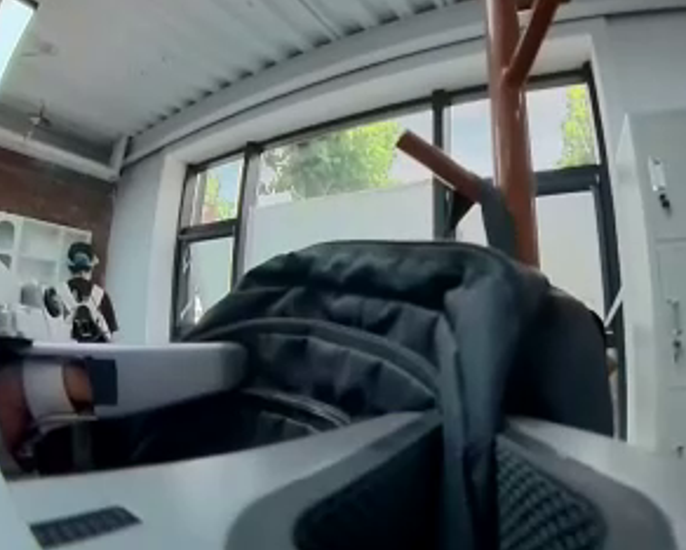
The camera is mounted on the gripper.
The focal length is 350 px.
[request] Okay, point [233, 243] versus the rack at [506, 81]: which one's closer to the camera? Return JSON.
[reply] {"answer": "rack at [506, 81]"}
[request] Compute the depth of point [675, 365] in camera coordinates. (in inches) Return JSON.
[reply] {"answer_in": 27.9}
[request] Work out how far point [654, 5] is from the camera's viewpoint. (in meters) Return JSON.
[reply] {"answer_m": 1.014}
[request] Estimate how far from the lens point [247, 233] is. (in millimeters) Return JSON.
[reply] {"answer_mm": 2941}
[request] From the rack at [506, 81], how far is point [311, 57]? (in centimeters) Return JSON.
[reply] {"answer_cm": 235.6}
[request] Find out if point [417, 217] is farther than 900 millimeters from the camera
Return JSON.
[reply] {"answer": true}
